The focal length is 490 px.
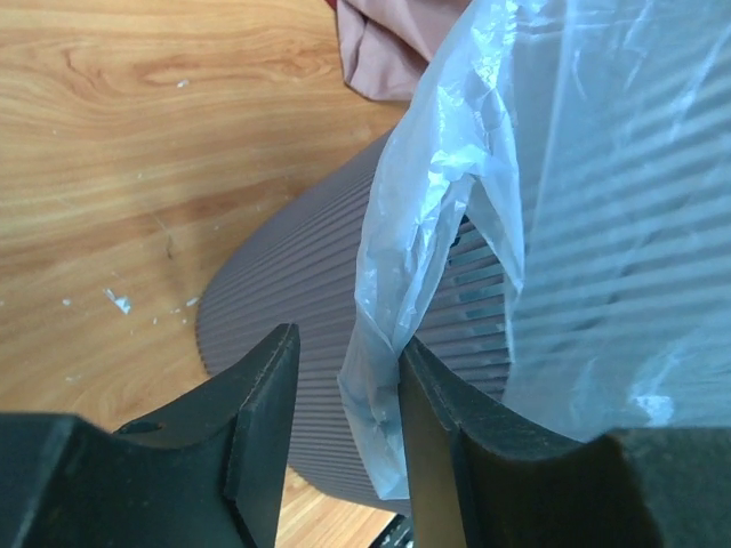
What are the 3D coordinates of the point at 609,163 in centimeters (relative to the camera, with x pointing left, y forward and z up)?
(-5.3, 10.9, 2.4)

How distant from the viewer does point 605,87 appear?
4.23 inches

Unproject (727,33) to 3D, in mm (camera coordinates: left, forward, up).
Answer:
(-67, 94, 45)

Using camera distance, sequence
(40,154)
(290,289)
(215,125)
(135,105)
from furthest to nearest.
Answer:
(215,125) → (135,105) → (40,154) → (290,289)

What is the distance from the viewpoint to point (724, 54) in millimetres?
94

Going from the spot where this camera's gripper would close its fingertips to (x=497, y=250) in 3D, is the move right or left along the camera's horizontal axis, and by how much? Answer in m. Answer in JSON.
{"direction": "right", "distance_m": 0.039}

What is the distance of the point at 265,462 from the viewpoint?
0.306ft

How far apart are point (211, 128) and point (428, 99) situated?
0.263 metres

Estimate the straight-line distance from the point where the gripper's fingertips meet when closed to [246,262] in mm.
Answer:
132

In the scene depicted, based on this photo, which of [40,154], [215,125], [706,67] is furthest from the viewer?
[215,125]

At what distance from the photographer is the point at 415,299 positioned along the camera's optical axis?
0.123m

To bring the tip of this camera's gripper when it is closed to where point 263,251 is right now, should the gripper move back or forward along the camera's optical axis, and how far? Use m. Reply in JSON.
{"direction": "forward", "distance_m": 0.100}

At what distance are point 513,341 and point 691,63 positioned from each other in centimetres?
7.2

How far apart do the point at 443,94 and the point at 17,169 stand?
242 millimetres

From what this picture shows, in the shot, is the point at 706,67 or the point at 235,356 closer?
the point at 706,67

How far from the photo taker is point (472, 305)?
0.137 m

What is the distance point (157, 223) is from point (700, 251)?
0.911 feet

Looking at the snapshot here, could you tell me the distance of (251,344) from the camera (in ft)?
0.797

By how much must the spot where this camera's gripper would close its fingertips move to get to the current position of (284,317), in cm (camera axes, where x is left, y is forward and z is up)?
(3.0, 6.9, 0.1)

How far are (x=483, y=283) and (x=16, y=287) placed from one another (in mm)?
230

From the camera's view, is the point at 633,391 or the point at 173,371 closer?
the point at 633,391

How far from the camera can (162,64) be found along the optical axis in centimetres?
32.6

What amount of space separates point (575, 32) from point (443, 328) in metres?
0.081

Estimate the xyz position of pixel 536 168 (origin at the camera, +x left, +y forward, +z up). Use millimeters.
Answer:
(-40, 118, 25)

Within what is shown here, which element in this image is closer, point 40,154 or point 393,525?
point 40,154

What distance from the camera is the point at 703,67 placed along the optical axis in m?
0.097

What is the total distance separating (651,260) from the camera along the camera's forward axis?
108 millimetres
